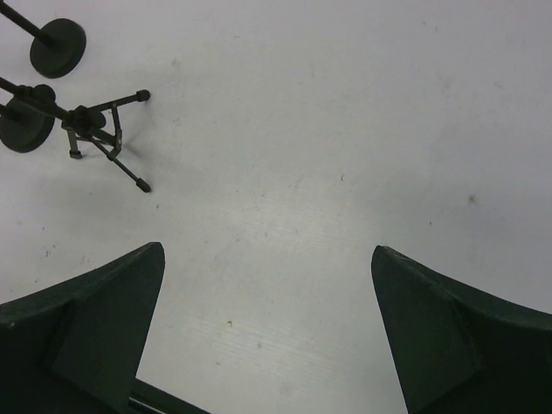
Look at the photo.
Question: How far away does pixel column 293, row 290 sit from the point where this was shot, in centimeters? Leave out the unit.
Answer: 40.9

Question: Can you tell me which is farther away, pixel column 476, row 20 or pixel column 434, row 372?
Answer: pixel column 476, row 20

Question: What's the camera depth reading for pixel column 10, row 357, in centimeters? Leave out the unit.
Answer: 6.1

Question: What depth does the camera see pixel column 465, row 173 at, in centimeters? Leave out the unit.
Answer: 38.3

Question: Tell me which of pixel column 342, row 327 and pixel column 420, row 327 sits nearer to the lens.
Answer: pixel column 420, row 327

